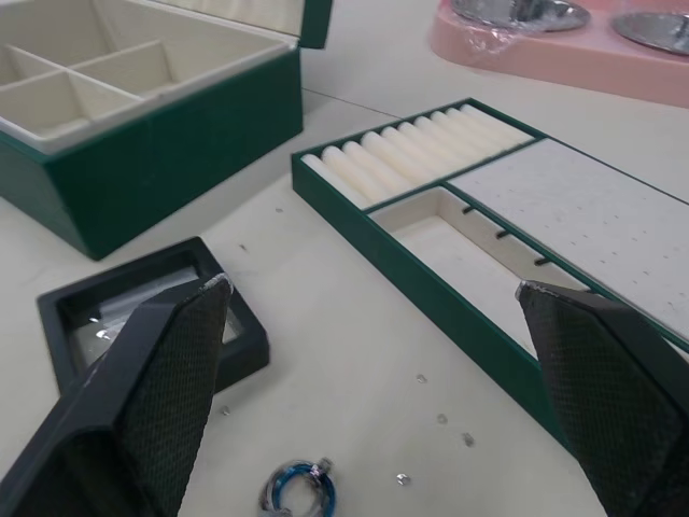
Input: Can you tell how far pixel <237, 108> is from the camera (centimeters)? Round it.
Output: ~24cm
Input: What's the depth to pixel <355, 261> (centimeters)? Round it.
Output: ~21cm
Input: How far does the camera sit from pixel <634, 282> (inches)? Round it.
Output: ~7in
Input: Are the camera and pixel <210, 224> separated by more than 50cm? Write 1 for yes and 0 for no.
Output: 0
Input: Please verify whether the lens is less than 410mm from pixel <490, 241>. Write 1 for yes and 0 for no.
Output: 1
